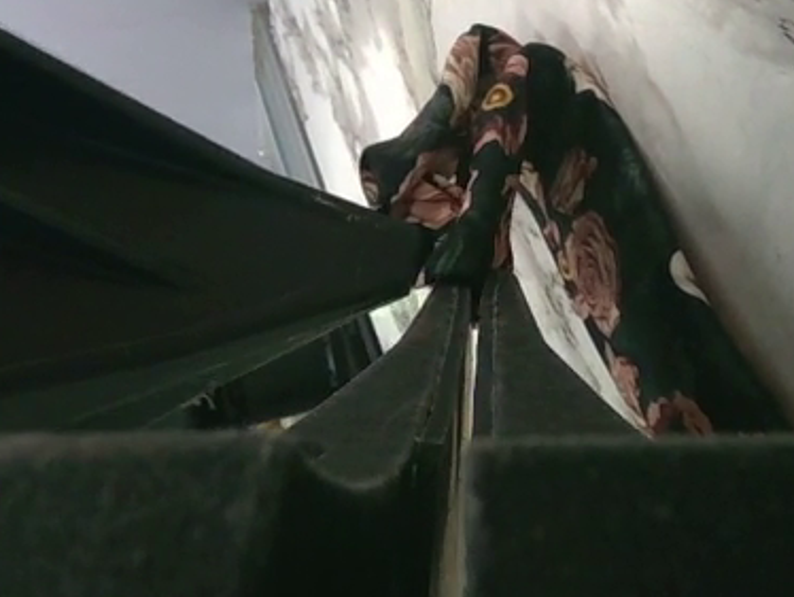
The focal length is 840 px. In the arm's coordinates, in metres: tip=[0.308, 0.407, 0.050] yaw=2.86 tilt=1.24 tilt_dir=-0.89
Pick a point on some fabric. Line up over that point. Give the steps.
Fabric: at (519, 120)
Where the gripper would land: (596, 267)
Gap right in the image: about -0.012 m
Gap up in the image: about 0.027 m
Image right, in the arm's axes = (cos(yaw), sin(yaw)) = (cos(2.86), sin(2.86)) = (-0.961, 0.278)
Image up, in the arm's axes = (-sin(yaw), cos(yaw)) = (-0.278, -0.961)
Move = gap right * image right + gap up * image up = -0.012 * (-0.961, 0.278) + 0.027 * (-0.278, -0.961) = (0.004, -0.029) m
New position = tip + move = (0.308, 0.407) + (0.004, -0.029) = (0.312, 0.378) m
Distance to move = sqrt(0.004^2 + (-0.029)^2) = 0.029 m
Lined up to begin with (within 0.02 m)? 0.029 >= 0.02, so no
